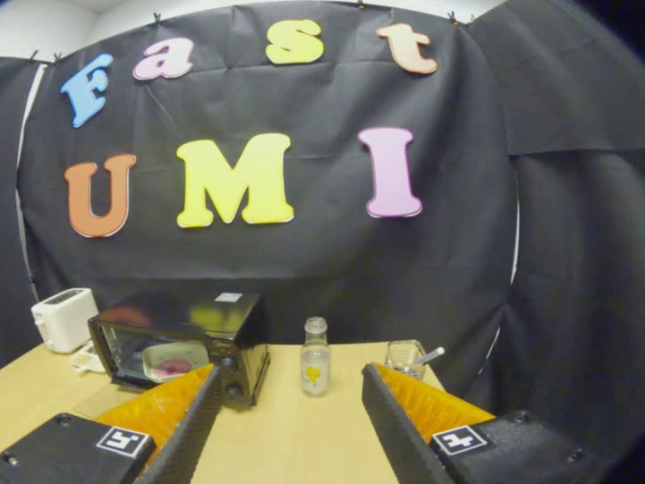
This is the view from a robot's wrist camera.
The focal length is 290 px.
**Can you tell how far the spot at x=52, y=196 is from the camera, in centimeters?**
About 67.8 centimeters.

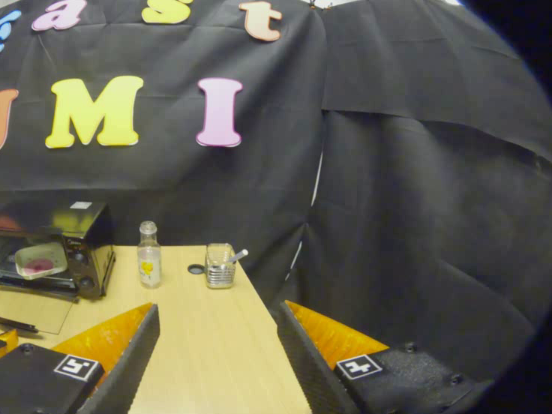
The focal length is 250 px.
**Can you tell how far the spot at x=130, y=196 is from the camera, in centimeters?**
About 69.9 centimeters.

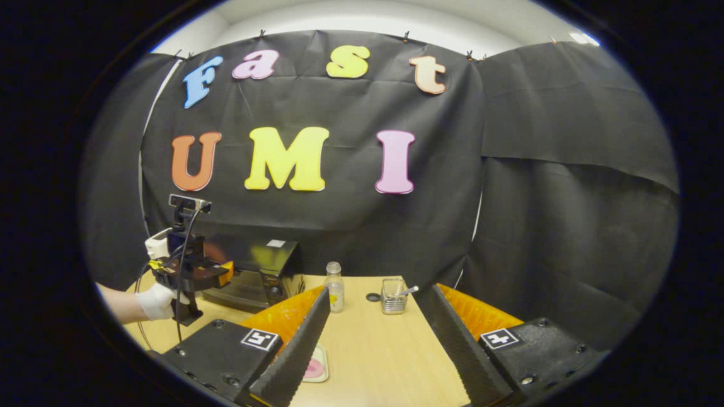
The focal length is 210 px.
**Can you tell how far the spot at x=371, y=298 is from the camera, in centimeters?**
About 59.4 centimeters.

